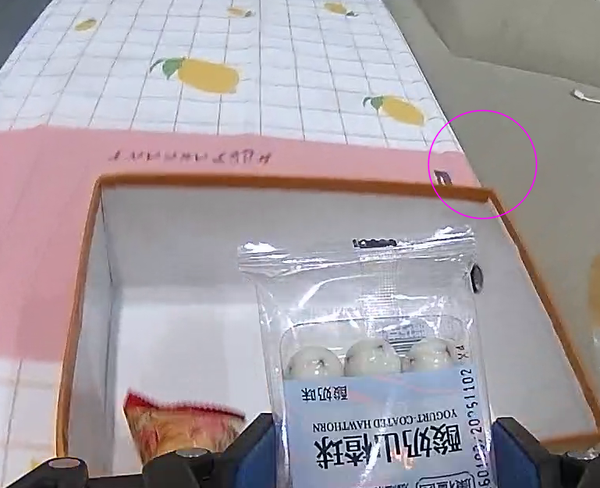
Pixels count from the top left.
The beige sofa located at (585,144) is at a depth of 0.726m.
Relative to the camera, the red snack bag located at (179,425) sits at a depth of 0.326m.
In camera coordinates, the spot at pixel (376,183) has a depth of 0.401m.
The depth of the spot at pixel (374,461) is 0.130m.
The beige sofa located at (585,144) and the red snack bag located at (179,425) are 0.657m apart.
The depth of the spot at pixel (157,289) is 0.442m.
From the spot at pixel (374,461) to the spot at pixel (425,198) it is 0.304m.
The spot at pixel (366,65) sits 0.771m from the camera.
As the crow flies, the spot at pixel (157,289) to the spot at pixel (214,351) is 0.071m.
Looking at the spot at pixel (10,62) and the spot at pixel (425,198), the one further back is the spot at pixel (10,62).
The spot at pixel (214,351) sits 0.412m from the camera.
